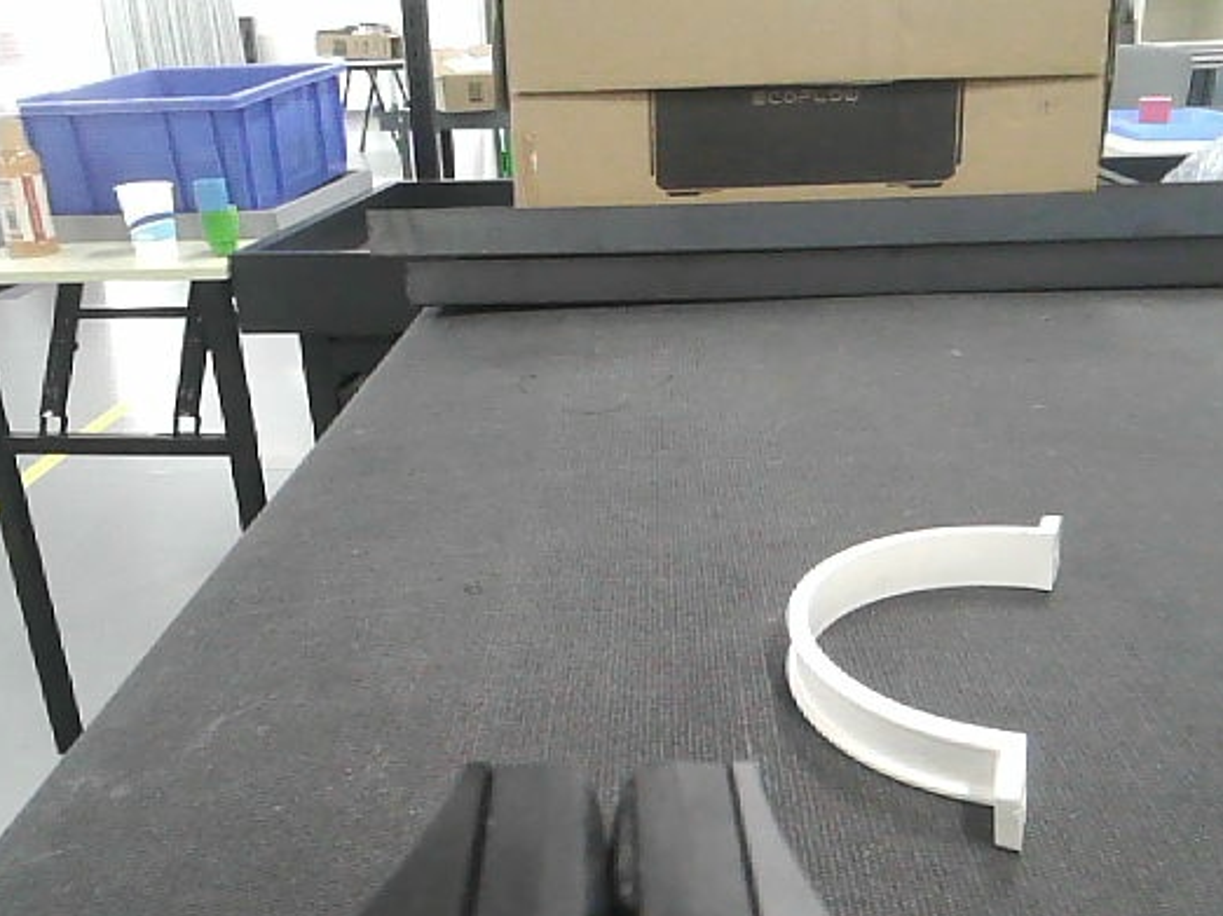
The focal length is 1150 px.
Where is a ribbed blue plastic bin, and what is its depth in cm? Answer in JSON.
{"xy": [256, 127], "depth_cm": 167.7}
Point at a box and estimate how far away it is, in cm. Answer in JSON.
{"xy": [1013, 134], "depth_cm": 93.8}
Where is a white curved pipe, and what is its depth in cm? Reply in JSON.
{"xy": [928, 750], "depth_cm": 35.5}
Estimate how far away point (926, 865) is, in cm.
32.9
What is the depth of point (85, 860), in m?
0.357
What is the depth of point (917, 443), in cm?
64.5
